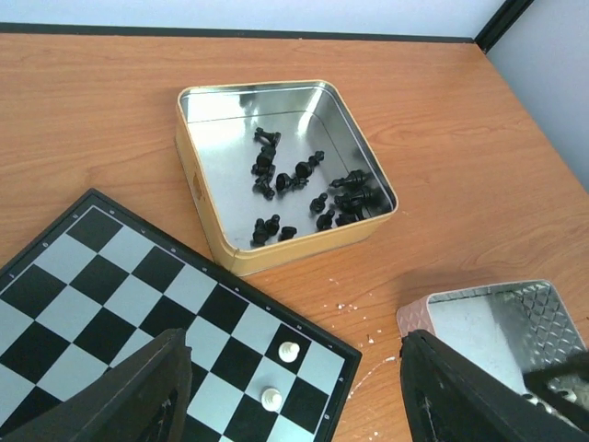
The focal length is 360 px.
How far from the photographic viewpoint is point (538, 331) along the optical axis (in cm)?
40.2

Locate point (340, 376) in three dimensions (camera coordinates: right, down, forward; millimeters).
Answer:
(42, 130, 303)

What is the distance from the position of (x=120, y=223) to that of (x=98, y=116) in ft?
0.450

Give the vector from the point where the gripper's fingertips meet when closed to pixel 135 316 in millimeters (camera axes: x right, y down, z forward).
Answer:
(-122, 38, 183)

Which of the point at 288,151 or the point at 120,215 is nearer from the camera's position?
the point at 120,215

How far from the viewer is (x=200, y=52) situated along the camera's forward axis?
0.458 metres

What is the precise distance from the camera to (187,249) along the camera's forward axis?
317 millimetres

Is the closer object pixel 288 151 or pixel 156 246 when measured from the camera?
pixel 156 246

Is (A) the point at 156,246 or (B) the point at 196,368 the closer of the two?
(B) the point at 196,368

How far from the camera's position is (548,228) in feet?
1.622

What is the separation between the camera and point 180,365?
0.094 meters

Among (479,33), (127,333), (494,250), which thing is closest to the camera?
(127,333)

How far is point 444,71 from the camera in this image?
60.4 cm

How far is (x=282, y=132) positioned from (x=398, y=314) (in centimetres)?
24.2

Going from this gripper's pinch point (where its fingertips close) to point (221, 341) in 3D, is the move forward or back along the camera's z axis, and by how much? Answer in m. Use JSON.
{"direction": "forward", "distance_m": 0.193}

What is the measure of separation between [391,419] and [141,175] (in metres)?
0.325

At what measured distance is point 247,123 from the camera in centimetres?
41.8

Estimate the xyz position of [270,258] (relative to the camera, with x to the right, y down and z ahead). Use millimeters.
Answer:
(-19, 32, 318)

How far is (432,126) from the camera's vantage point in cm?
52.4

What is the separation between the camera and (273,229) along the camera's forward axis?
354 mm

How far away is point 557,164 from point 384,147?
32.3cm

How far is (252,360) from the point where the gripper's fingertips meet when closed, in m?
0.210

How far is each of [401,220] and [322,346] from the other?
189mm

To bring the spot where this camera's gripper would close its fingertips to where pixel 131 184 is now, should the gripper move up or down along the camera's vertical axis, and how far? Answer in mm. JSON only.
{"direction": "up", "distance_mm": 71}

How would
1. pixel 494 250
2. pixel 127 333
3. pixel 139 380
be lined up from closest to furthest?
pixel 139 380 < pixel 127 333 < pixel 494 250

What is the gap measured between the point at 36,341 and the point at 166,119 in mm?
247

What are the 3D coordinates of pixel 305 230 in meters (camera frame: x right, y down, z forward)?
(0.014, 0.009, 0.376)
